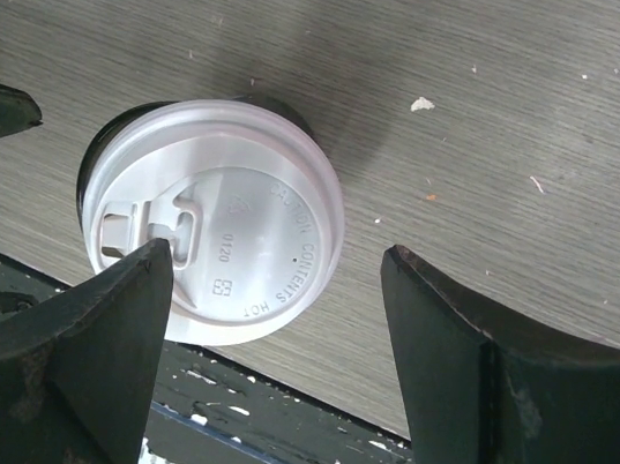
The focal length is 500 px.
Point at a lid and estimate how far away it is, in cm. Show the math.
Location: (215, 181)
Opposite edges: (123, 129), (309, 304)
Size in pixels = √((309 - 123)² + (304 - 129)²) = 255 px
Physical size ≈ 8.4 cm
Distance from the camera = focal length · physical size / size in pixels = 500 · 8.4 / 255 = 16.5 cm
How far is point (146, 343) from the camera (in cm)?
12.3
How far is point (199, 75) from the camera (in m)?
0.256
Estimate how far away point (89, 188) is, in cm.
16.1
